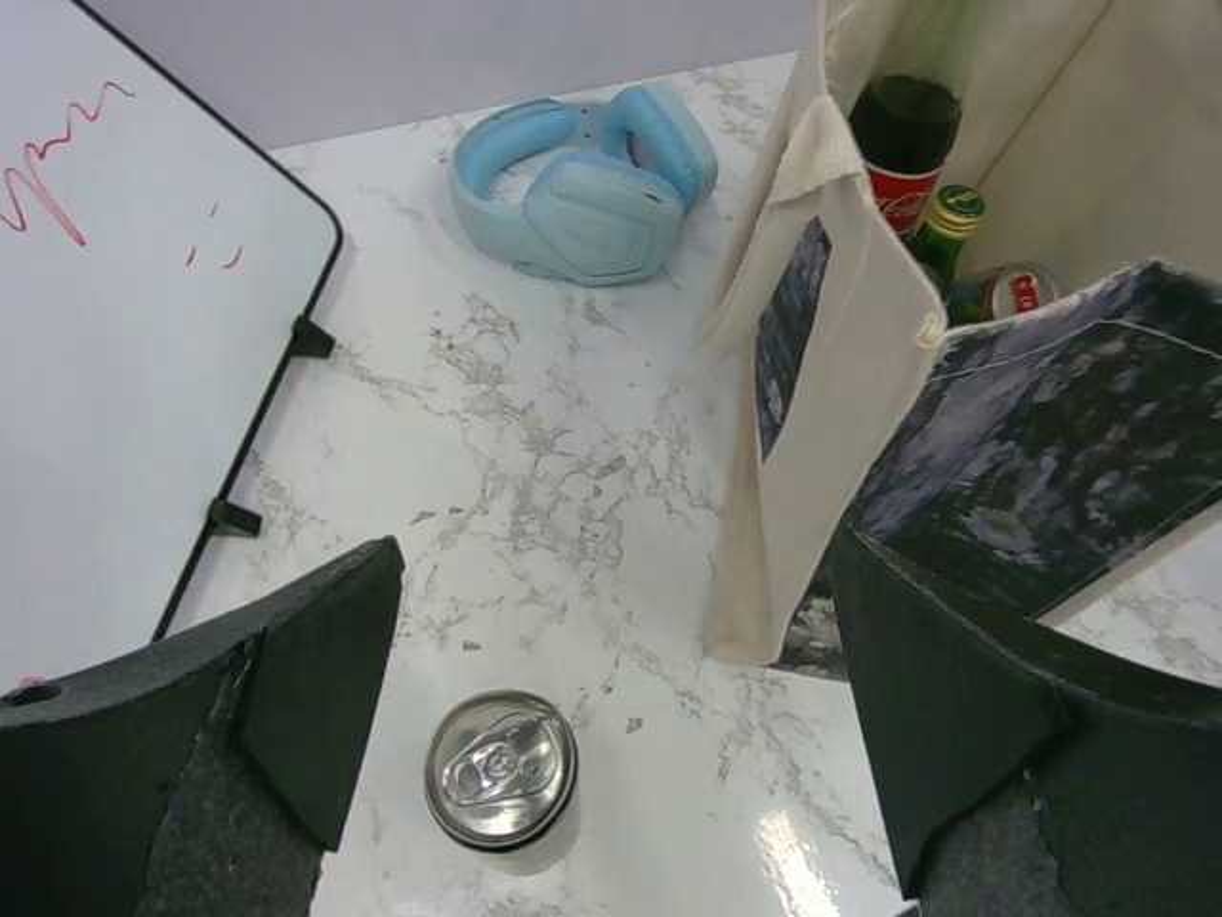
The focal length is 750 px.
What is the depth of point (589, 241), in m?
0.536
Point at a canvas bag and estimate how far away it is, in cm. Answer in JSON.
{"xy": [1089, 144], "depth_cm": 42.6}
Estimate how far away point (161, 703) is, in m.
0.073
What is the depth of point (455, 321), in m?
0.561
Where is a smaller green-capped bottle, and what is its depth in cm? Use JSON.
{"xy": [957, 209], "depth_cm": 38.1}
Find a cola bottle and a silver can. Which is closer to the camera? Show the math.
Cola bottle: pixel (905, 113), depth ≈ 40.2 cm
Silver can: pixel (503, 749), depth ≈ 27.2 cm
Comparison: 27.2 < 40.2
Closer: silver can
